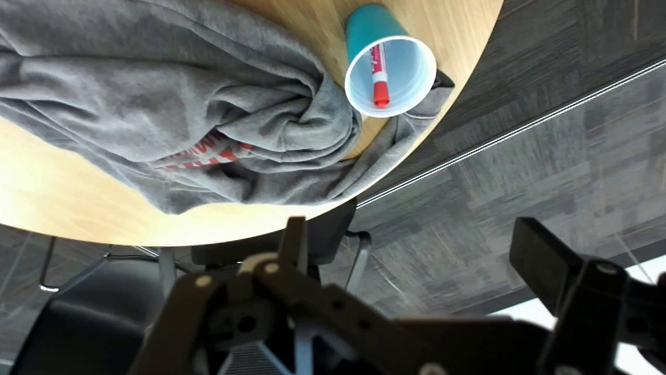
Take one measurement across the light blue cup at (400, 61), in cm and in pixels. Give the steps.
True size ≈ 9.0 cm
Edge pixels: (348, 60), (435, 62)
Size in pixels = √((435 − 348)² + (62 − 60)²) = 87 px
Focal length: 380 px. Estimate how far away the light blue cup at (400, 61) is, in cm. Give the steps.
Distance from the camera = focal length × true size ÷ size in pixels = 380 × 9.0 ÷ 87 = 39.3 cm
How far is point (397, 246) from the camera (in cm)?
229.9
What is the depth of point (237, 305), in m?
0.111
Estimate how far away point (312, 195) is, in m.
0.640
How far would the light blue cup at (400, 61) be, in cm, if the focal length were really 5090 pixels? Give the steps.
Distance from the camera = focal length × true size ÷ size in pixels = 5090 × 9.0 ÷ 87 = 526.6 cm
